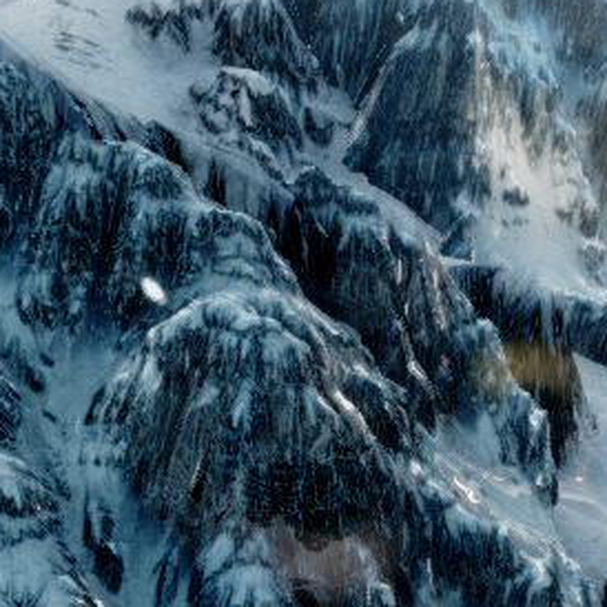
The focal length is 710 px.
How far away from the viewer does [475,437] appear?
780 centimetres

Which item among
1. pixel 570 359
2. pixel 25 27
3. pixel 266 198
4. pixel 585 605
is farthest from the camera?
pixel 25 27

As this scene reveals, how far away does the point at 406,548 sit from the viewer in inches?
208

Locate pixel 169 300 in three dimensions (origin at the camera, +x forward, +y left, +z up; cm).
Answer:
(600, 100, -3)

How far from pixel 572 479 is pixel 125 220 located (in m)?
6.85

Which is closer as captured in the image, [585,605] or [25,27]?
[585,605]

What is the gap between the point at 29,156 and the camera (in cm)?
674

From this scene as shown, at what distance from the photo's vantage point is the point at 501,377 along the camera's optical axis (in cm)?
844

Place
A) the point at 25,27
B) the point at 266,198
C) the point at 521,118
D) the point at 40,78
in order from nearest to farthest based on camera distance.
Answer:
the point at 40,78 < the point at 266,198 < the point at 25,27 < the point at 521,118

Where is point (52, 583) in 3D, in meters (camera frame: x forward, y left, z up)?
(4.23, 1.44, -1.65)

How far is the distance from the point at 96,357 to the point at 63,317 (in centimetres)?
42

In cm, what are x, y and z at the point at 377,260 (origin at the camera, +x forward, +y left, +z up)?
(777, -83, 42)

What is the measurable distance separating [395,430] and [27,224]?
3.35 metres

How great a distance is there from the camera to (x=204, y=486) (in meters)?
4.79

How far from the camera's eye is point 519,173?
728 inches

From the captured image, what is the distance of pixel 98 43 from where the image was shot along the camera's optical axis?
17995 mm

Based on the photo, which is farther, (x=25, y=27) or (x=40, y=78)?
(x=25, y=27)

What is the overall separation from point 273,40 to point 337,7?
305cm

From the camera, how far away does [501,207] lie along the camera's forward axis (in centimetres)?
1775

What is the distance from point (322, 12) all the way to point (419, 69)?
4.30 metres

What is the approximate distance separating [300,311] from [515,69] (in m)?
16.0

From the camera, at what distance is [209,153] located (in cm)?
781

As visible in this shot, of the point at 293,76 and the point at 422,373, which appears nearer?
the point at 422,373
